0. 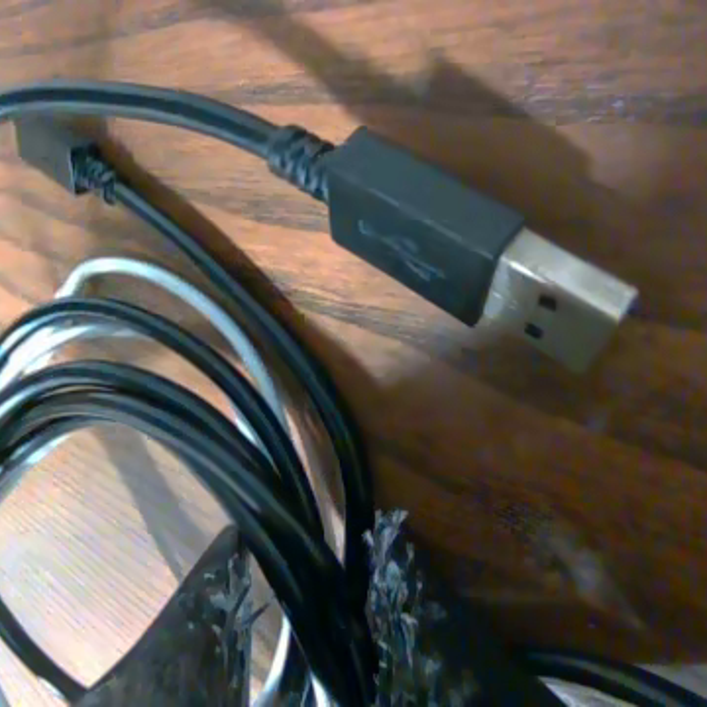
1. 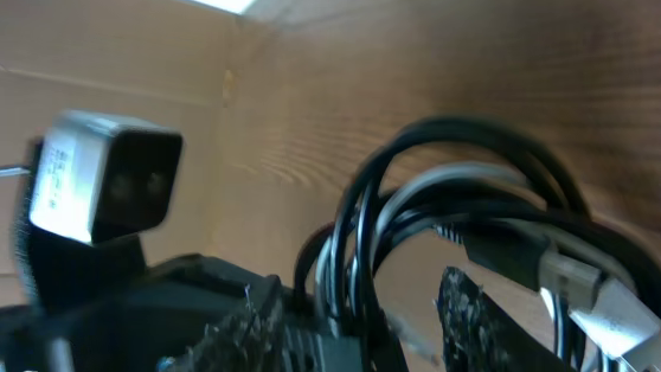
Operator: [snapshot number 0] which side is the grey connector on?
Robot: right
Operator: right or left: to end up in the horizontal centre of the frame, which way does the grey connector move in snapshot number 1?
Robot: left
